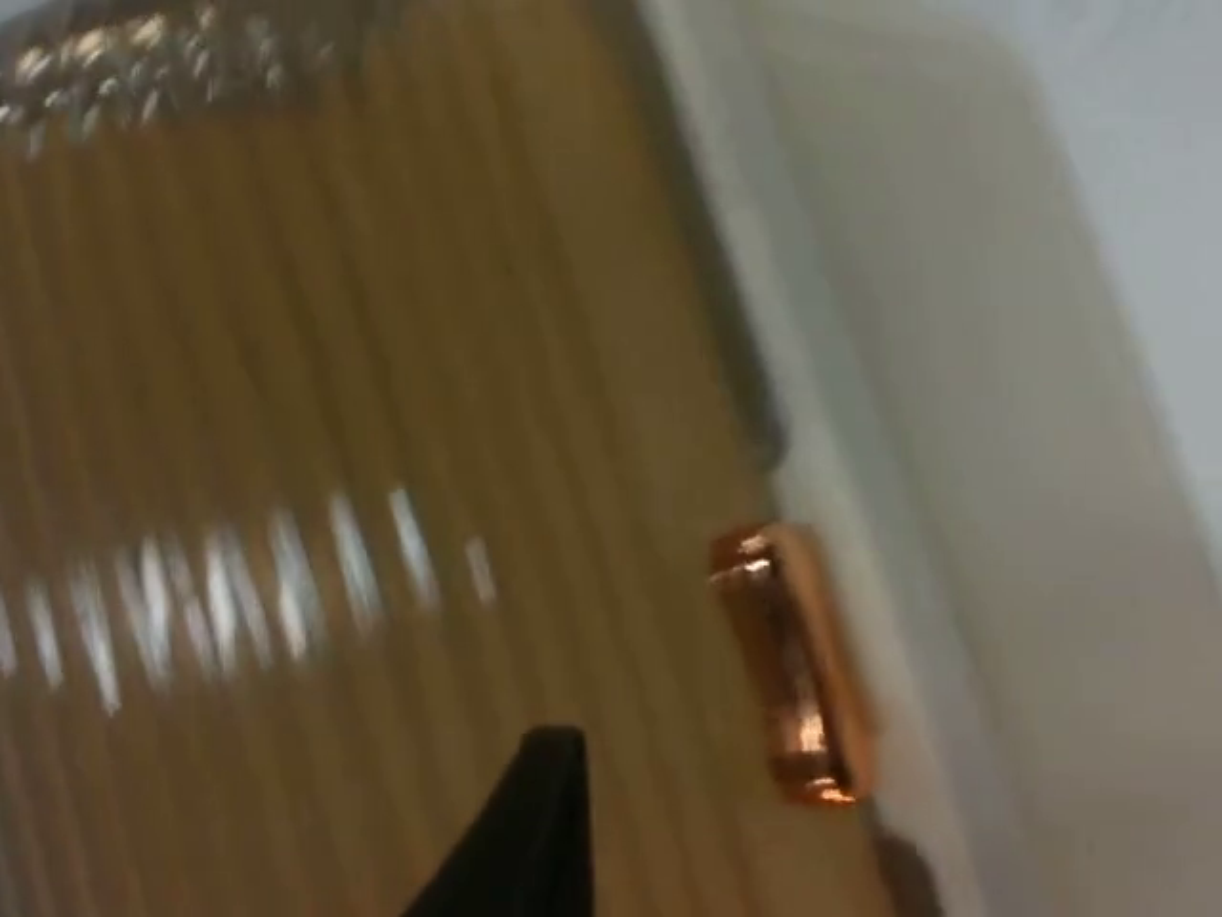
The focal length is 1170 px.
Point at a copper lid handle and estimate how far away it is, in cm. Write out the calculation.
Pixel: (791, 669)
Edge pixels: (753, 525), (844, 805)
Span in pixels = √((844 - 753)² + (805 - 525)²) = 294 px
True span ≈ 4.3 cm
Depth = focal length · true span / span in pixels = 1170 · 4.3 / 294 = 17.1 cm
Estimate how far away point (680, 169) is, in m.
0.19
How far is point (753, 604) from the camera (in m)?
0.18
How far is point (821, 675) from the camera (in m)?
0.17
